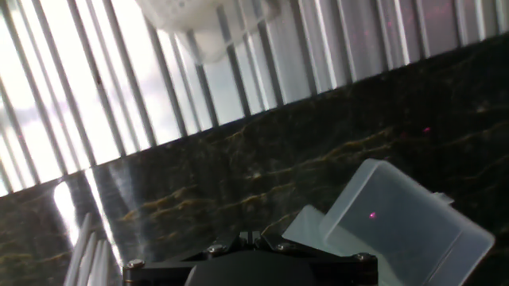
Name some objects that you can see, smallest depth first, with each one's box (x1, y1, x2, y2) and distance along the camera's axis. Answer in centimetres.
- clear plastic box: [137, 0, 281, 64]; 39.5 cm
- white stick: [64, 214, 91, 286]; 45.4 cm
- white stick: [77, 233, 97, 286]; 46.1 cm

